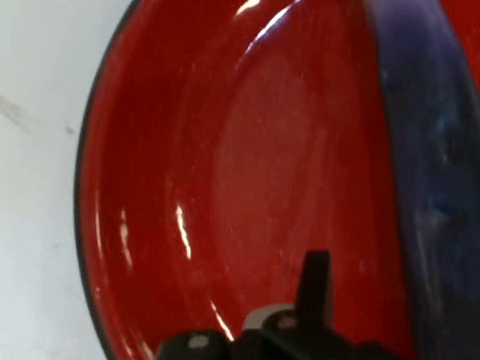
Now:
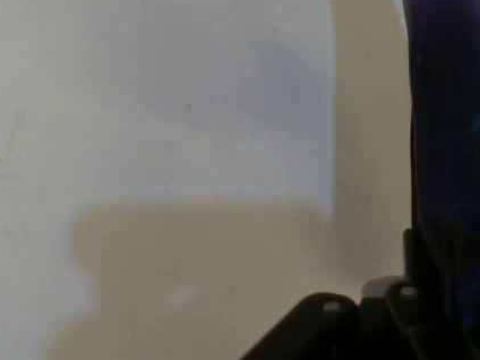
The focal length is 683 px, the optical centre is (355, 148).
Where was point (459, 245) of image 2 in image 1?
moved
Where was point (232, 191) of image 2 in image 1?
out of view
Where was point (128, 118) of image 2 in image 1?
out of view
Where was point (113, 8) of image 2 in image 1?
out of view
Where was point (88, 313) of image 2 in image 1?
out of view
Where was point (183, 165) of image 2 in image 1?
out of view
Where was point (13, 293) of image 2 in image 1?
out of view
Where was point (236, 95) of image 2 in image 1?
out of view
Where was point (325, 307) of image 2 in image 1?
on the gripper
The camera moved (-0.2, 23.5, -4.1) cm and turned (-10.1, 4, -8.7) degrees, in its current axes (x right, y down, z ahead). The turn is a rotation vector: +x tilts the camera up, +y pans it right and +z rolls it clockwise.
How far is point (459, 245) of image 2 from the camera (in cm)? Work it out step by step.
In image 1: it moved, so can't triangulate
Depth ≈ 14.7 cm
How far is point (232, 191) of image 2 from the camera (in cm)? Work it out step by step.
In image 1: out of view, so can't triangulate
Depth ≈ 27.7 cm
